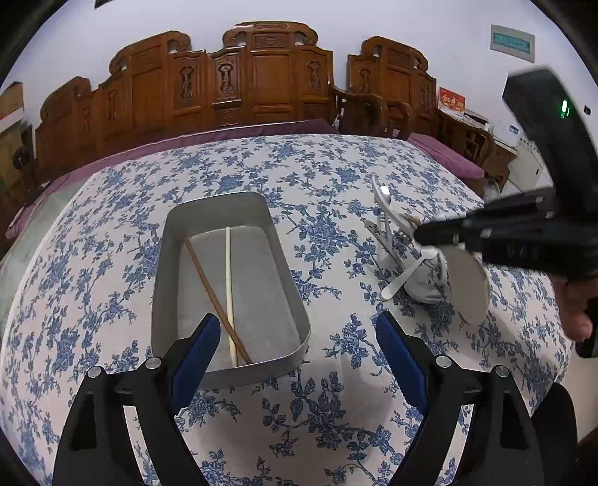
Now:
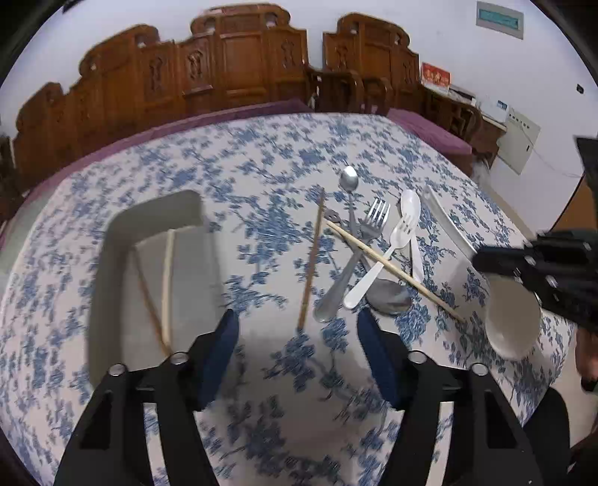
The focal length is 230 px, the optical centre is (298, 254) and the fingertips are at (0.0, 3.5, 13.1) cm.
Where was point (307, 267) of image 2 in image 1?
[355, 267]
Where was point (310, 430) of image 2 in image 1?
[365, 401]
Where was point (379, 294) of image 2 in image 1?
[417, 289]
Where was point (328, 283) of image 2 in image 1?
[374, 281]
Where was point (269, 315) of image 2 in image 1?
[327, 304]
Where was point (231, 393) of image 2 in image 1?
[296, 371]
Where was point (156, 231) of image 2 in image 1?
[212, 227]
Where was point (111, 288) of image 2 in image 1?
[171, 275]
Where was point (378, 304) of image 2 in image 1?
[417, 296]
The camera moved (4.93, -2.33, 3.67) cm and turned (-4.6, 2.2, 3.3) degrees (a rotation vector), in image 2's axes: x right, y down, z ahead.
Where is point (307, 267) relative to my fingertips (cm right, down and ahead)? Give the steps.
Match in image 1: (355, 267)
Lens distortion: small
Without the rotation = (355, 267) rotated by (4.6, -2.2, -3.3) degrees = (346, 245)
Parallax in x = 346 − 307 = 39 px
Pixels from centre = 346 − 298 = 48 px
Depth = (focal length × move right − pixels from centre × move ahead) ÷ parallax = (230 × 4.93 − 48 × 3.67) ÷ 39 = (1133.9 − 176.16) ÷ 39 = 957.74 ÷ 39 = 24.6 cm
Right of the camera = (x − centre x) × depth ÷ focal length = (307 − 298) × 24.6 ÷ 230 = 1.0 cm
Down from the camera = (y − centre y) × depth ÷ focal length = (267 − 254) × 24.6 ÷ 230 = 1.4 cm
Offset = (right, down, depth) − fingertips = (1.0, 1.4, 24.6) − (0.0, 3.5, 13.1) = (1.0, -2.1, 11.5) cm
Is that point where the fingertips would close? no
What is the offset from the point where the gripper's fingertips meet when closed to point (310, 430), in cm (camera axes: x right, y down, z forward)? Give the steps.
Match in image 1: (365, 401)
Lens distortion: too large to triangulate
Depth ≈ 13.7 cm
Right of the camera ≈ 0.9 cm
Down from the camera ≈ 13.3 cm
Offset = (right, down, depth) − fingertips = (0.9, 13.3, 13.7) − (0.0, 3.5, 13.1) = (0.9, 9.8, 0.6) cm
Is that point where the fingertips would close? no
